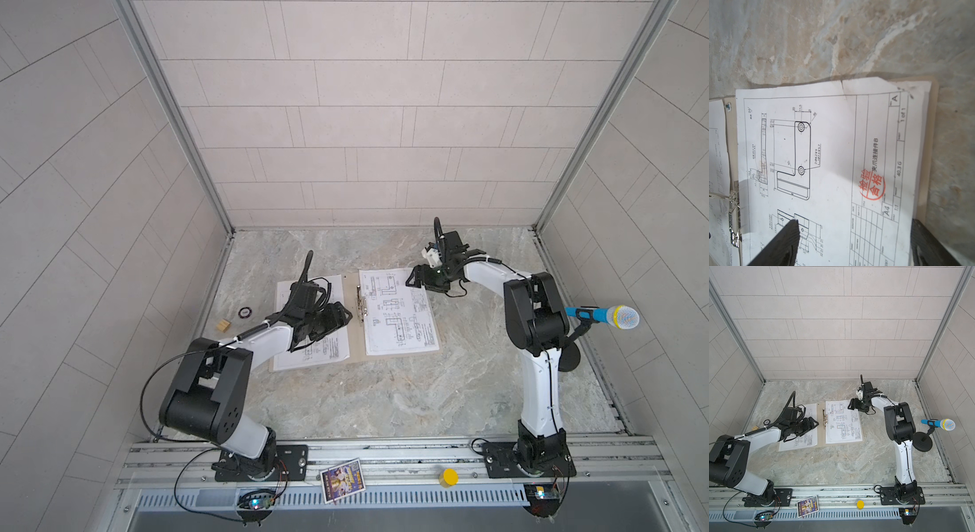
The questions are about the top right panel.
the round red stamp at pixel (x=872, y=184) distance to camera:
114 mm.
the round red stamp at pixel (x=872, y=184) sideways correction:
Right 16 mm.
